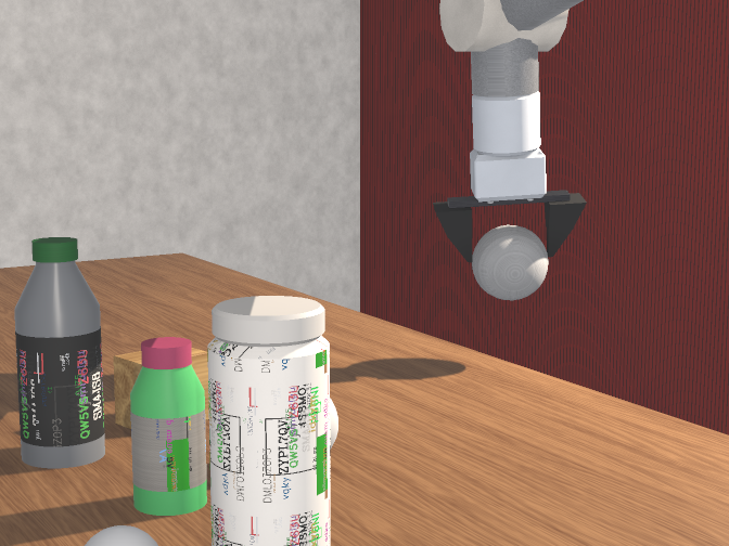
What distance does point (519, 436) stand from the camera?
0.88 m

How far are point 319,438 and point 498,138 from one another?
48.5 centimetres

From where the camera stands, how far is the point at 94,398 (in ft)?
2.68

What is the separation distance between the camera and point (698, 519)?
723mm

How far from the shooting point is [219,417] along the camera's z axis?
1.931 feet

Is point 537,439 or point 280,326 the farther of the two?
point 537,439

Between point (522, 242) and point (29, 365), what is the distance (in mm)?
447

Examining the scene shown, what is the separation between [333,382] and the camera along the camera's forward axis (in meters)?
1.03

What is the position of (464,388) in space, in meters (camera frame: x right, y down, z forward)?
(0.083, 0.096, 1.014)

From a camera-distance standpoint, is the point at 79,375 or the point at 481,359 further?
the point at 481,359

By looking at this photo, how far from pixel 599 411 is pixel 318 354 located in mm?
421

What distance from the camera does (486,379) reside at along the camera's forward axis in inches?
41.02

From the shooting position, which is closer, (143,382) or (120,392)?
(143,382)

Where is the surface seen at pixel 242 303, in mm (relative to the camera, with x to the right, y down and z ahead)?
(-61, 15, 603)

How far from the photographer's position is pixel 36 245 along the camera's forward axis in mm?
798

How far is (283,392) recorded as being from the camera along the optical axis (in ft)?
1.89

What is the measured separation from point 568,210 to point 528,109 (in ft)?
0.32
